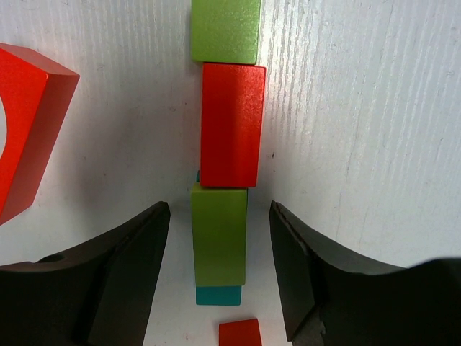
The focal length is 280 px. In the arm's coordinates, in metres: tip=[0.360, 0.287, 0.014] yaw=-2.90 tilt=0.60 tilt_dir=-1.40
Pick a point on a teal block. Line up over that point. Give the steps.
Teal block: pixel (226, 295)
Going straight down, the gripper lands at: (218, 208)
Gap right in the picture ≈ 0.004 m
Gap up in the picture ≈ -0.047 m
Picture right, in the arm's axes = (cos(yaw), sin(yaw)) = (cos(-2.90), sin(-2.90)) = (-0.971, -0.239)
Picture up, in the arm's axes = (-sin(yaw), cos(yaw)) = (0.239, -0.971)
Move = gap right * picture right + gap up * picture up = 0.004 * (-0.971, -0.239) + (-0.047) * (0.239, -0.971) = (-0.015, 0.045) m
Target = tip + move = (0.360, 0.287) + (-0.015, 0.045) = (0.345, 0.332) m
Distance to move = sqrt((-0.015)^2 + 0.045^2) = 0.047 m
Lined up before the move (within 0.02 m)? 0.047 >= 0.02, so no
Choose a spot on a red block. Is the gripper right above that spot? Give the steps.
Red block: pixel (233, 97)
Going straight down, the gripper lands at: (218, 208)
Gap right in the picture ≈ 0.006 m
Gap up in the picture ≈ 0.056 m
Picture right, in the arm's axes = (cos(yaw), sin(yaw)) = (cos(-2.90), sin(-2.90)) = (-0.971, -0.239)
Picture up, in the arm's axes = (-sin(yaw), cos(yaw)) = (0.239, -0.971)
Move = gap right * picture right + gap up * picture up = 0.006 * (-0.971, -0.239) + 0.056 * (0.239, -0.971) = (0.008, -0.056) m
Target = tip + move = (0.360, 0.287) + (0.008, -0.056) = (0.368, 0.231) m
Distance to move = sqrt(0.008^2 + (-0.056)^2) = 0.057 m
Lined up (within 0.02 m)? 0.057 >= 0.02, so no
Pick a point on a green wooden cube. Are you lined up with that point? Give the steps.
Green wooden cube: pixel (218, 208)
Going straight down, the gripper lands at: (218, 208)
Gap right in the picture ≈ 0.000 m
Gap up in the picture ≈ 0.009 m
Picture right, in the arm's axes = (cos(yaw), sin(yaw)) = (cos(-2.90), sin(-2.90)) = (-0.971, -0.239)
Picture up, in the arm's axes = (-sin(yaw), cos(yaw)) = (0.239, -0.971)
Move = gap right * picture right + gap up * picture up = 0.000 * (-0.971, -0.239) + 0.009 * (0.239, -0.971) = (0.002, -0.009) m
Target = tip + move = (0.360, 0.287) + (0.002, -0.009) = (0.362, 0.278) m
Distance to move = sqrt(0.002^2 + (-0.009)^2) = 0.009 m
Lined up (within 0.02 m)? 0.009 < 0.02, so yes
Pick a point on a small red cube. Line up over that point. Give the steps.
Small red cube: pixel (242, 333)
Going straight down, the gripper lands at: (218, 208)
Gap right in the picture ≈ 0.014 m
Gap up in the picture ≈ -0.080 m
Picture right, in the arm's axes = (cos(yaw), sin(yaw)) = (cos(-2.90), sin(-2.90)) = (-0.971, -0.239)
Picture up, in the arm's axes = (-sin(yaw), cos(yaw)) = (0.239, -0.971)
Move = gap right * picture right + gap up * picture up = 0.014 * (-0.971, -0.239) + (-0.080) * (0.239, -0.971) = (-0.033, 0.074) m
Target = tip + move = (0.360, 0.287) + (-0.033, 0.074) = (0.327, 0.361) m
Distance to move = sqrt((-0.033)^2 + 0.074^2) = 0.081 m
Lined up before the move (within 0.02 m)? 0.081 >= 0.02, so no
